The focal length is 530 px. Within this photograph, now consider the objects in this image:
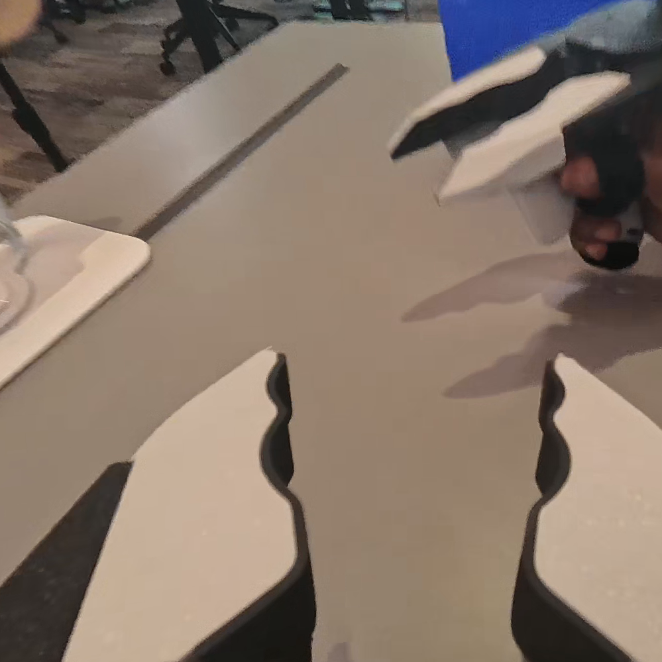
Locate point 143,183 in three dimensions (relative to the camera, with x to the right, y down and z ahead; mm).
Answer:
(-163, -131, 558)

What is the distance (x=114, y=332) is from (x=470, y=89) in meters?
0.276

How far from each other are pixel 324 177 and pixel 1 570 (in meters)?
0.364

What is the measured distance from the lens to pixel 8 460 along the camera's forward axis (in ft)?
1.094

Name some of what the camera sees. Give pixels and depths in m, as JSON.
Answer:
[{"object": "bare grey table", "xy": [405, 243], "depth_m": 0.398}]

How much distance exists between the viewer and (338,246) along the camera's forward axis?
0.414m

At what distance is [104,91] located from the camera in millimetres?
3202

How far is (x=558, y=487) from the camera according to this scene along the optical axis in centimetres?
8.7

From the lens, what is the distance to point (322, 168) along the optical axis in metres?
0.505

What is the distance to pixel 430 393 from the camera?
0.955ft

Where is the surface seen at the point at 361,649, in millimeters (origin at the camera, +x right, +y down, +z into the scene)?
(14, 131, 204)

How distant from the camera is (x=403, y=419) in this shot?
283 millimetres

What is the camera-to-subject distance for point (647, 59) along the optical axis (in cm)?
22.5
